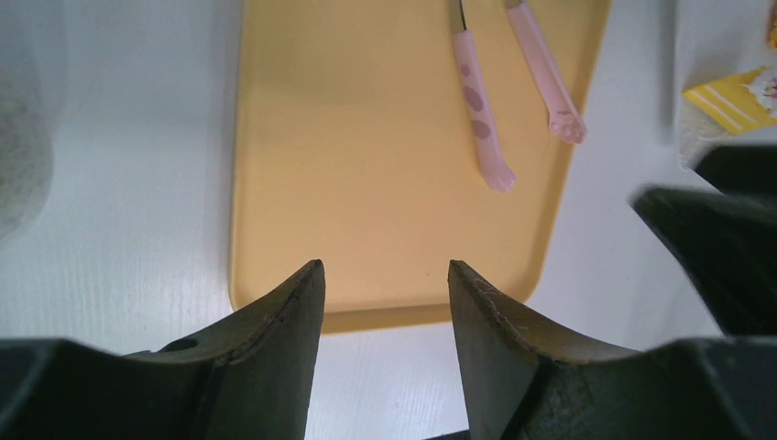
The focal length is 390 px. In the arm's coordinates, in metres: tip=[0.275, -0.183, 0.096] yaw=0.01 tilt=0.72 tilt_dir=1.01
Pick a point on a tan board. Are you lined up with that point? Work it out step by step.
Tan board: pixel (365, 196)
Where the gripper would land if lowered vertically: (321, 212)
Error right in the image: about 0.027 m
Error up in the image: about 0.006 m
Image right, in the arm's axes = (cos(yaw), sin(yaw)) = (cos(0.01), sin(0.01)) = (1.000, 0.010)
Image up, in the arm's axes = (-sin(yaw), cos(yaw)) = (-0.010, 1.000)
Move = error right * image right + error up * image up = 0.027 * (1.000, 0.010) + 0.006 * (-0.010, 1.000) = (0.027, 0.006) m
New position = tip + move = (0.275, -0.183) + (0.027, 0.006) = (0.302, -0.177) m
Distance to move = sqrt(0.027^2 + 0.006^2) = 0.028 m
Lined up (within 0.02 m)? 0.028 >= 0.02, so no
